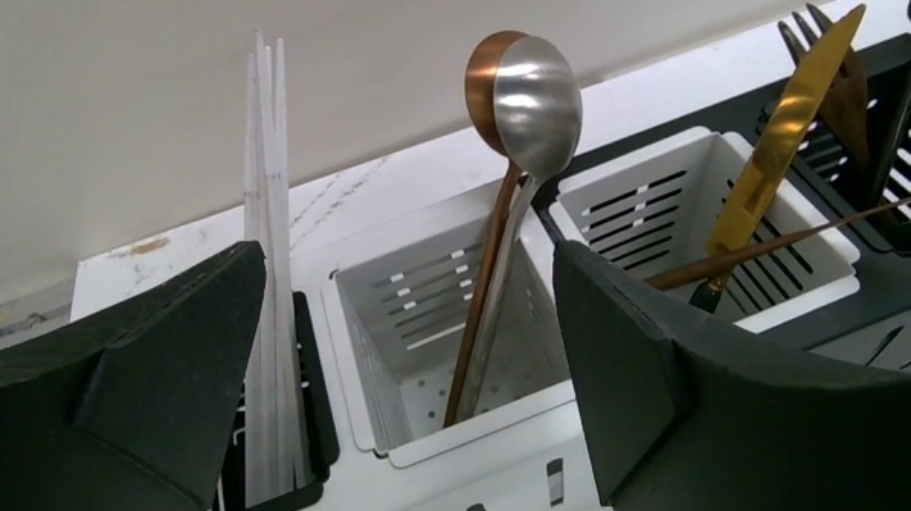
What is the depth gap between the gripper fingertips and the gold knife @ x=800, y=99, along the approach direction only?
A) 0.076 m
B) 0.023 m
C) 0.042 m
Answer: A)
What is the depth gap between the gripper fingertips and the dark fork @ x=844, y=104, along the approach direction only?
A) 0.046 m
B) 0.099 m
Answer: B)
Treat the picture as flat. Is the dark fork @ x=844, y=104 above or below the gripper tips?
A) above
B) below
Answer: A)
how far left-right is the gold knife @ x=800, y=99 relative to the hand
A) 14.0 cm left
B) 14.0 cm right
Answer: B)
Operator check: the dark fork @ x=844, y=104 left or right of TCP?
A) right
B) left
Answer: A)
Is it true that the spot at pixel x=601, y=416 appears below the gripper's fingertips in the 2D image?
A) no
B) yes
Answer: B)
